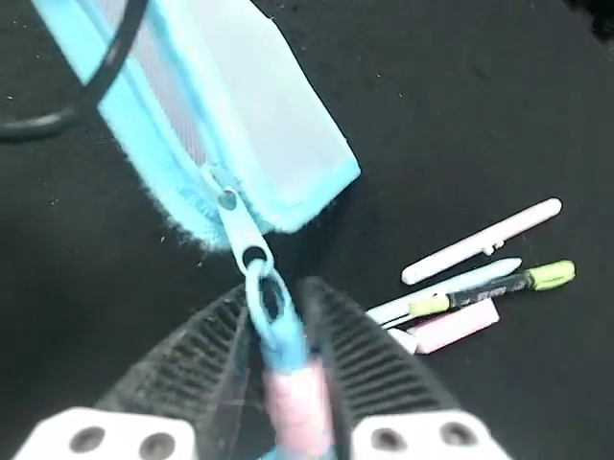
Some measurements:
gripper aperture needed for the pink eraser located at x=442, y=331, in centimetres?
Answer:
about 1.7 centimetres
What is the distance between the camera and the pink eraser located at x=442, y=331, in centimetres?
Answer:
about 27.5 centimetres
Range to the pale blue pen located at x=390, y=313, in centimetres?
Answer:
about 26.8 centimetres
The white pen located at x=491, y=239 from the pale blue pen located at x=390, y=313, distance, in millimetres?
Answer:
about 90 millimetres
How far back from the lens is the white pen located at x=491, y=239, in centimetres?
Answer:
about 29.5 centimetres
